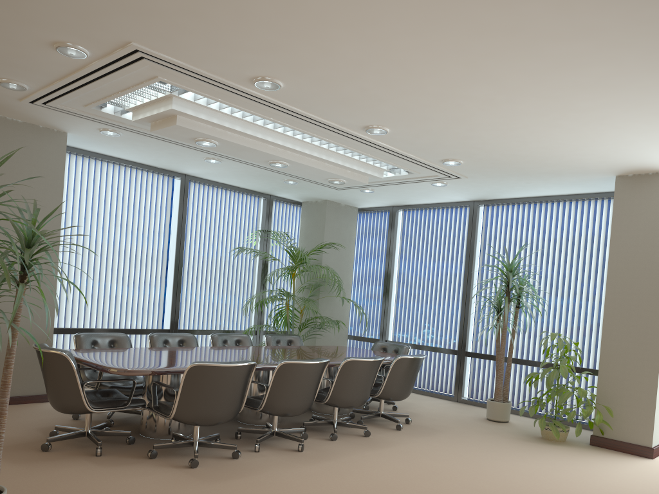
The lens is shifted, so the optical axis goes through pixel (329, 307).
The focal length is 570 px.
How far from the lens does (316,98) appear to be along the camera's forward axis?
4.63 metres

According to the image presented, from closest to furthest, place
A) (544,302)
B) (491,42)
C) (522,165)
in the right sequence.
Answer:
(491,42)
(522,165)
(544,302)

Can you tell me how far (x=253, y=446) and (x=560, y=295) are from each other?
4.73 metres

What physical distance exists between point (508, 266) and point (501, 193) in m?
1.20

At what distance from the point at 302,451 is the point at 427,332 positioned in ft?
14.6

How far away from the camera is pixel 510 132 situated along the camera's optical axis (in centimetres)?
509

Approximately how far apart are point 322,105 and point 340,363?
8.76ft

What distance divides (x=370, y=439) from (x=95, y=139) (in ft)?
15.1

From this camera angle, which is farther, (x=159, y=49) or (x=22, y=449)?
(x=22, y=449)

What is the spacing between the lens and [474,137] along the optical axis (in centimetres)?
533

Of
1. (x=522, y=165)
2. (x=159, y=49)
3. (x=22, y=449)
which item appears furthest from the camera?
(x=522, y=165)

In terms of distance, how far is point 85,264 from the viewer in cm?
738

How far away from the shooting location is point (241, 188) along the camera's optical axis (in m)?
8.96

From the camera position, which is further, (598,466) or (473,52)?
(598,466)

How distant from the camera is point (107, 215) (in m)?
7.55

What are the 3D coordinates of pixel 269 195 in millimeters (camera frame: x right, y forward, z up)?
(-994, 9376, 1853)

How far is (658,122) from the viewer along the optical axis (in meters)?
4.55

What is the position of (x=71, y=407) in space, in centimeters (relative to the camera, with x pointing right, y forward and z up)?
(-207, 455, -80)

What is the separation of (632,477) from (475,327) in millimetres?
3590

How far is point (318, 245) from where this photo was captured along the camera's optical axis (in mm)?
9528

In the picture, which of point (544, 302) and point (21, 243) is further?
point (544, 302)

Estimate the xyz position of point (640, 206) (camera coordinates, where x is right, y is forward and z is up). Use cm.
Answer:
(338, 616, 110)

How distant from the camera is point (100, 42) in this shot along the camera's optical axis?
3.86m
